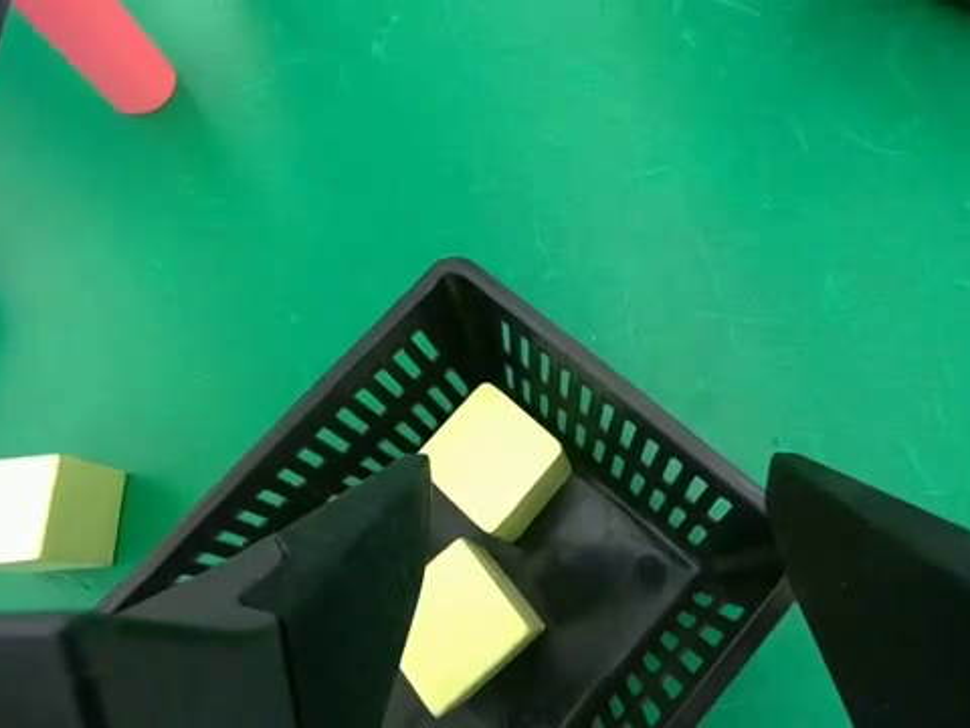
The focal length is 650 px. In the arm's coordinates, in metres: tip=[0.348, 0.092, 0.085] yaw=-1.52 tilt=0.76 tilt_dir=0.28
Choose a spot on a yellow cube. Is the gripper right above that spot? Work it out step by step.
Yellow cube: pixel (35, 512)
Going straight down, the gripper lands at: (636, 538)
Offset right in the picture ≈ -0.174 m
Offset up in the picture ≈ 0.008 m
Picture right, in the arm's axes = (cos(yaw), sin(yaw)) = (cos(-1.52), sin(-1.52)) = (0.051, -0.999)
Picture up, in the arm's axes = (-sin(yaw), cos(yaw)) = (0.999, 0.051)
Move = offset right · picture right + offset up · picture up = -0.174 · (0.051, -0.999) + 0.008 · (0.999, 0.051) = (-0.001, 0.174) m
Goal = tip + move = (0.348, 0.092) + (-0.001, 0.174) = (0.347, 0.266) m
Length of the move = √((-0.001)² + 0.174²) = 0.174 m
Lined up (within 0.02 m)? 0.174 ≥ 0.02, so no
